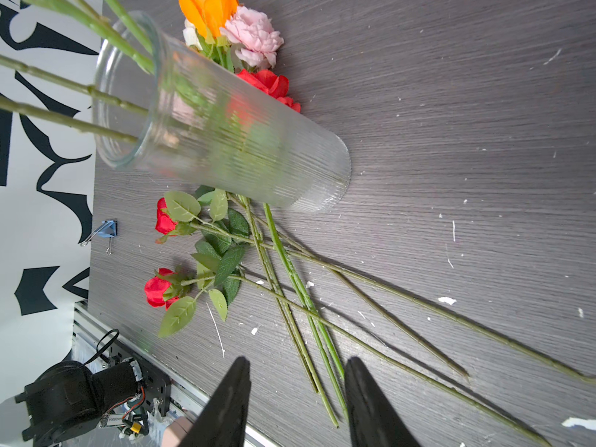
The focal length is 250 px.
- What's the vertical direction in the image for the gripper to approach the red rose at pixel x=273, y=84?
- Up.
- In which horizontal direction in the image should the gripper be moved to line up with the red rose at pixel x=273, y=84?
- Left.
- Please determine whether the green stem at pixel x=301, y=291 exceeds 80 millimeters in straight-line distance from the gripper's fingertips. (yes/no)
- Yes.
